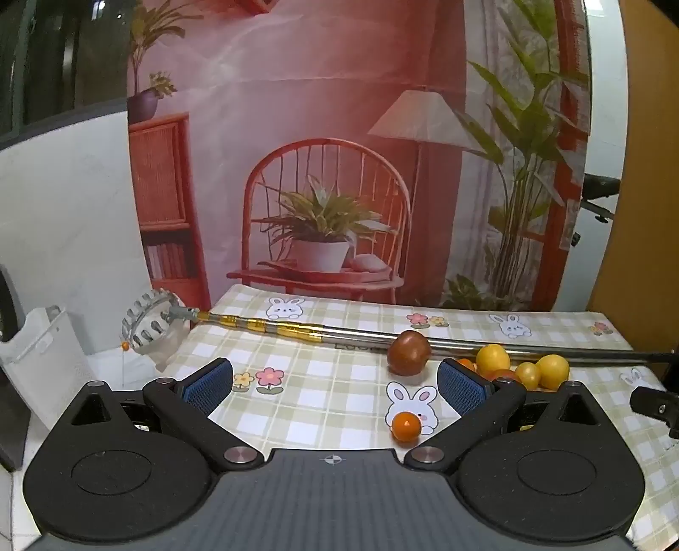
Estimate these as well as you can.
which of the point at (x=488, y=348) and the point at (x=123, y=176) does the camera see from farther away
Answer: the point at (x=123, y=176)
Range to the point at (x=523, y=220)?
Answer: 68.9 centimeters
Estimate the distance from the camera to the point at (x=244, y=54).
Answer: 54.9 centimeters
What depth does the camera see the point at (x=476, y=66) at?
Answer: 53.5 centimeters
Between the point at (x=476, y=66) and the point at (x=488, y=348), what's the distance?
Answer: 60.5 centimeters
Who's farther from the camera here, the point at (x=82, y=336) or the point at (x=170, y=231)?
Answer: the point at (x=82, y=336)
